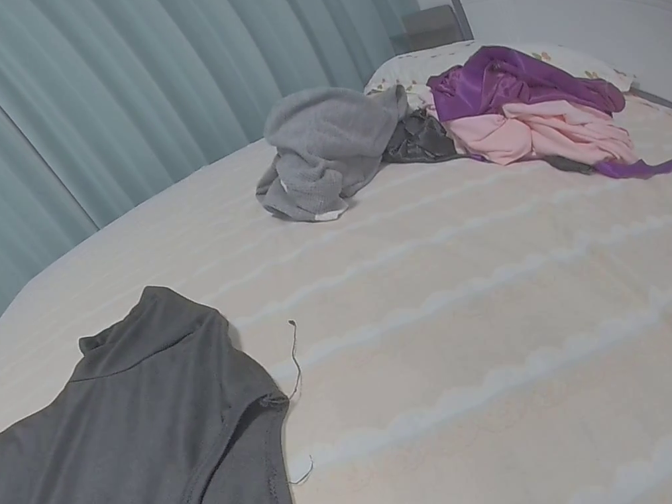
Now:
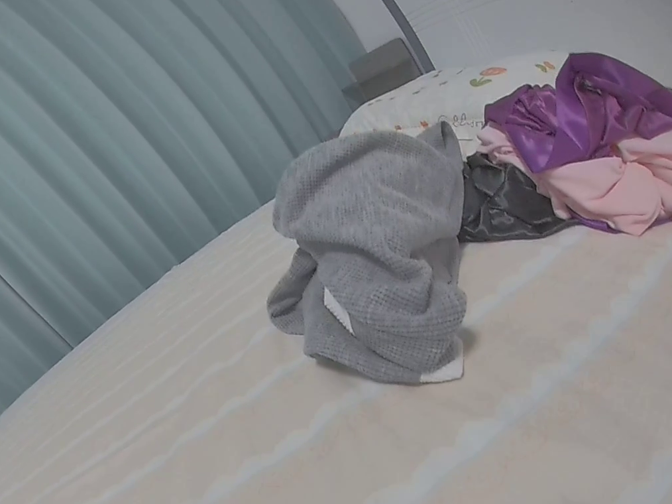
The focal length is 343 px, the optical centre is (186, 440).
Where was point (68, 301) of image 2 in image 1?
[99, 184]
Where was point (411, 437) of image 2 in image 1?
[300, 240]
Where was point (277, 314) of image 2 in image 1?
[260, 193]
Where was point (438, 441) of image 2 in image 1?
[312, 240]
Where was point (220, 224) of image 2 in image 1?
[250, 132]
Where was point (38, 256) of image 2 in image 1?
[79, 141]
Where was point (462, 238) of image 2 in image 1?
[384, 159]
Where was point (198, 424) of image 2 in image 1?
[198, 248]
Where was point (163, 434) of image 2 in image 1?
[175, 256]
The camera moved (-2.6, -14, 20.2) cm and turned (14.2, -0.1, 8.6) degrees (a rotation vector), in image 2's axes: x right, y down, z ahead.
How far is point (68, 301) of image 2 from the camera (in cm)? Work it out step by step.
In image 1: (99, 184)
Lens distortion: too large to triangulate
Depth: about 133.8 cm
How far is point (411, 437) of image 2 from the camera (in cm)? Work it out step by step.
In image 1: (300, 240)
Lens distortion: too large to triangulate
Depth: about 16.5 cm
